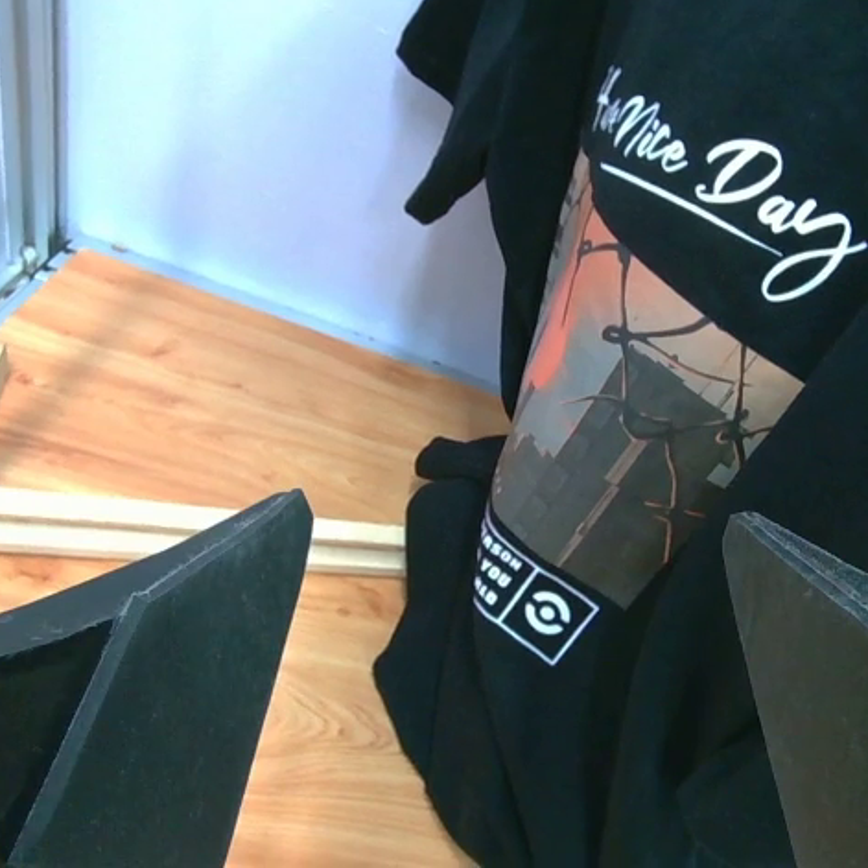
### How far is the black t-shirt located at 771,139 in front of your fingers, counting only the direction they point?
12.6 cm.

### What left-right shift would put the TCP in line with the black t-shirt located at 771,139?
7.4 cm to the right.

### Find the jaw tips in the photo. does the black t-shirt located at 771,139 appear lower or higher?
Higher.

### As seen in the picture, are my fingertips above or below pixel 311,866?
Above.

